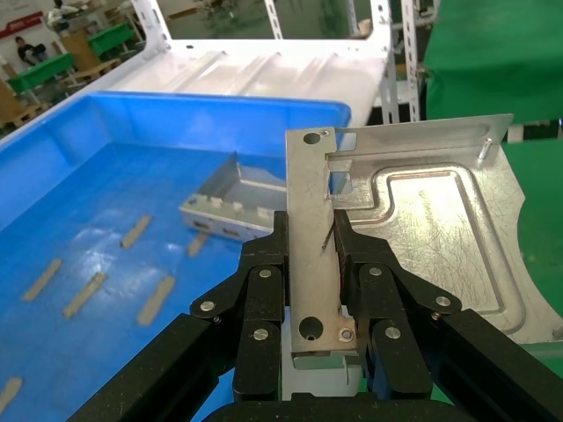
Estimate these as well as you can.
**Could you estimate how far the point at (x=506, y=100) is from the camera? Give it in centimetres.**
The camera is 212.6 centimetres from the point at (x=506, y=100).

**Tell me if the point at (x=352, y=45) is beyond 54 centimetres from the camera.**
yes

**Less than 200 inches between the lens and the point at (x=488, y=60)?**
yes

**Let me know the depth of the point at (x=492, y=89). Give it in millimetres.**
It's about 2097 millimetres away.

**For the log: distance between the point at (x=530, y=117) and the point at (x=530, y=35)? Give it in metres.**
The distance is about 0.460 metres.

